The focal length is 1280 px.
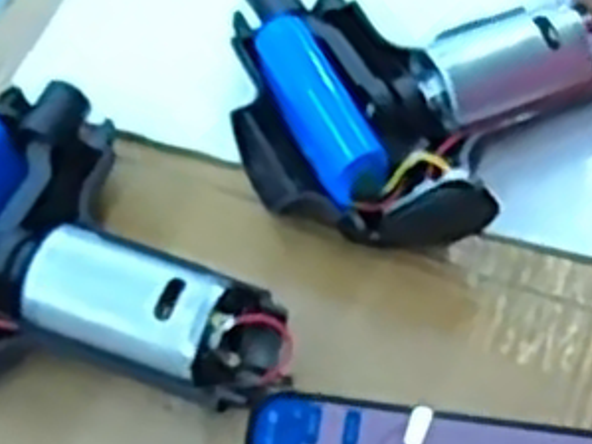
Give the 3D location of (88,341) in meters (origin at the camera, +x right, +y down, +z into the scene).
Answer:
(-0.063, 0.037, 0.400)

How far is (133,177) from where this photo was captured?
1.537ft

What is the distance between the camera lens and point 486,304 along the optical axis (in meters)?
0.434

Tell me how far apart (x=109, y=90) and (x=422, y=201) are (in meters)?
0.137

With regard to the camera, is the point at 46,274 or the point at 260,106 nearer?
the point at 46,274

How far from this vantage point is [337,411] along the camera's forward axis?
40.3cm

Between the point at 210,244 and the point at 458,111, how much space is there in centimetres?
9.7

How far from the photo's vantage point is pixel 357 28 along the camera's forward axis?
471 mm

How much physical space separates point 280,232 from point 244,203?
0.018 m

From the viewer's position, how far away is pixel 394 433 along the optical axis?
397mm

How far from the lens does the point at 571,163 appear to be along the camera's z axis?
1.513ft

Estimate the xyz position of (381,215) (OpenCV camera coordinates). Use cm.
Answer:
(2.8, -0.2, 42.5)

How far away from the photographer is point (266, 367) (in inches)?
16.40

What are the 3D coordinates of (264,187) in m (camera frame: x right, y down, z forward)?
(-0.011, -0.012, 0.451)

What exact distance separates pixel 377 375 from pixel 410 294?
0.032 meters

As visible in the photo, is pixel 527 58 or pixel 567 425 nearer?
pixel 567 425

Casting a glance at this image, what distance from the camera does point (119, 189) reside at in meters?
0.468

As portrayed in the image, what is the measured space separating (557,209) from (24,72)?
20.4cm

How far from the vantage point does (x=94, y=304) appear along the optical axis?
1.311 feet

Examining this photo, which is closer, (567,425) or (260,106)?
(567,425)

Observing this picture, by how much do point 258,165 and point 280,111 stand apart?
0.021 metres
